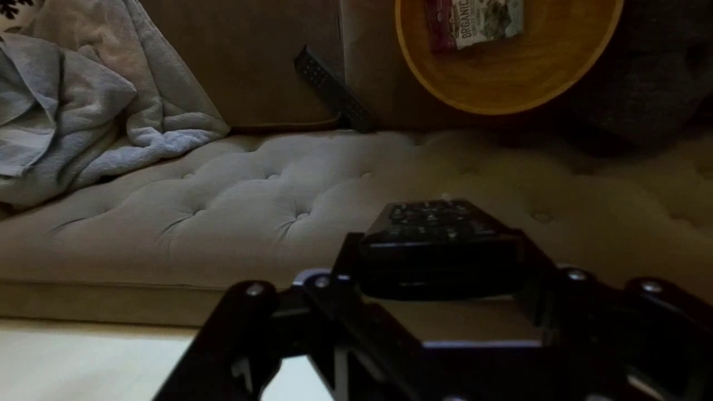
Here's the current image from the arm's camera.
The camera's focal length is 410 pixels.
If the items were numbered upward starting from the bottom of the picture, which of the seaweed snack packet at [469, 23] or the black remote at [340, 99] gets the larger number?
The seaweed snack packet.

To blur out the seaweed snack packet at [469, 23] for privacy, which half of the image should I blur, left or right?
Right.

If the seaweed snack packet at [469, 23] stays put and the black remote is nudged so they touch, which way is the black remote nudged, left or right, as the camera sees it?
Right.

